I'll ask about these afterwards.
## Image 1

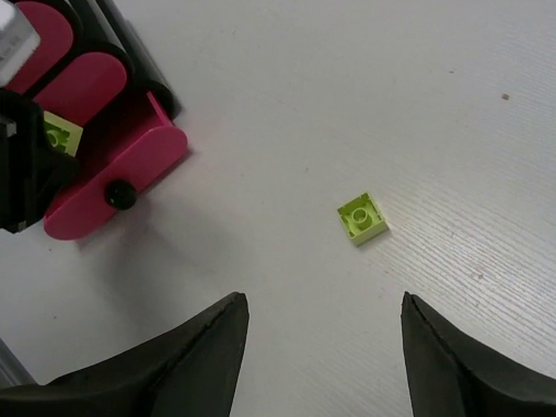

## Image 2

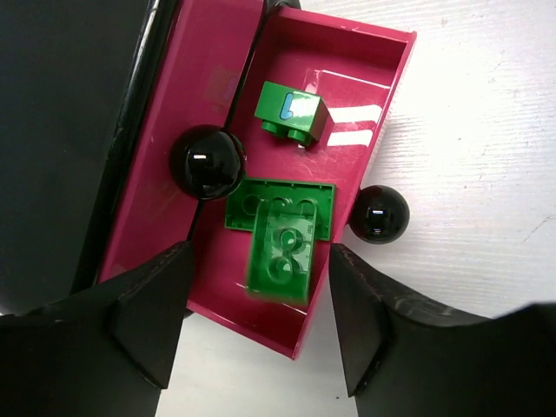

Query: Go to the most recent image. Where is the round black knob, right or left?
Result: Right
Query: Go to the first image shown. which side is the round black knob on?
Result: Left
